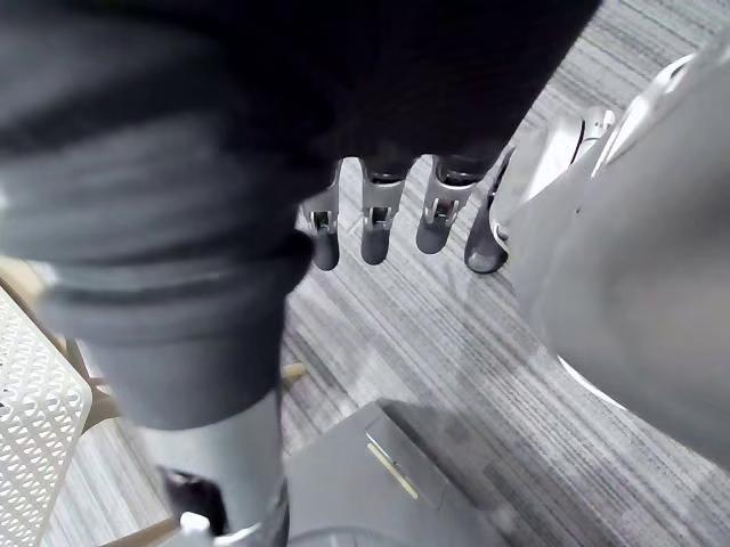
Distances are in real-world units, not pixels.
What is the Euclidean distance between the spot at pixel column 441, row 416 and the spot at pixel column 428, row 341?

13.0cm

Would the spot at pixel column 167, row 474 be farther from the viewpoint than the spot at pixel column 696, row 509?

No

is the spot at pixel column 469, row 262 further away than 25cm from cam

Yes

